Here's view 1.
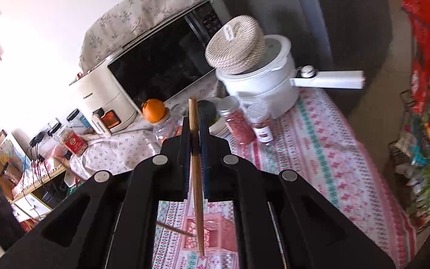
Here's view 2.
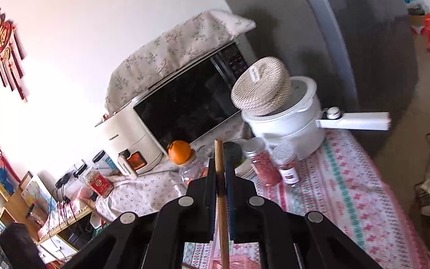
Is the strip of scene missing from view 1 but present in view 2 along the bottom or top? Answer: Top
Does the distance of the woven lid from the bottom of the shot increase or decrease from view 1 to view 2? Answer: Decrease
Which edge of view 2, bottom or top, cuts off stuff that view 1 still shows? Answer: Bottom
